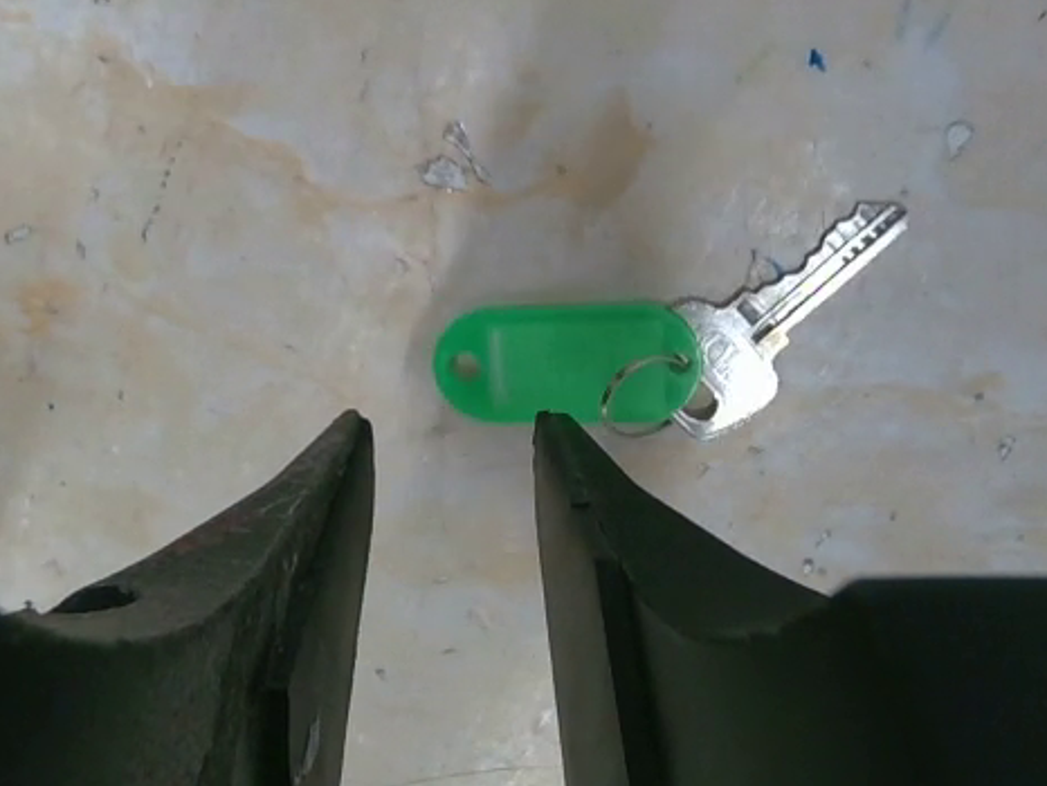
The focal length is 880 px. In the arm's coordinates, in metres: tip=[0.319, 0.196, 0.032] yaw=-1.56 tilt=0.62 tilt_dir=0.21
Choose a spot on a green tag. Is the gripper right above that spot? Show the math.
Green tag: pixel (508, 367)
Spot straight below the gripper: (470, 395)
Error right in the image ≈ 0.007 m
Error up in the image ≈ 0.007 m
Image right, in the arm's axes = (cos(yaw), sin(yaw)) = (cos(-1.56), sin(-1.56)) = (0.011, -1.000)
Image up, in the arm's axes = (-sin(yaw), cos(yaw)) = (1.000, 0.011)
Move = error right × image right + error up × image up = 0.007 × (0.011, -1.000) + 0.007 × (1.000, 0.011) = (0.007, -0.007) m
Goal = tip + move = (0.319, 0.196) + (0.007, -0.007) = (0.326, 0.189) m
Distance to move = √(0.007² + (-0.007)²) = 0.010 m
Lined up (within 0.02 m)? 0.010 < 0.02, so yes
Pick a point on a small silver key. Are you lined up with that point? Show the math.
Small silver key: pixel (742, 333)
Spot straight below the gripper: (470, 395)
Error right in the image ≈ 0.048 m
Error up in the image ≈ 0.014 m
Image right, in the arm's axes = (cos(yaw), sin(yaw)) = (cos(-1.56), sin(-1.56)) = (0.011, -1.000)
Image up, in the arm's axes = (-sin(yaw), cos(yaw)) = (1.000, 0.011)
Move = error right × image right + error up × image up = 0.048 × (0.011, -1.000) + 0.014 × (1.000, 0.011) = (0.015, -0.048) m
Goal = tip + move = (0.319, 0.196) + (0.015, -0.048) = (0.334, 0.148) m
Distance to move = √(0.015² + (-0.048)²) = 0.050 m
Lined up (within 0.02 m)? 0.050 ≥ 0.02, so no
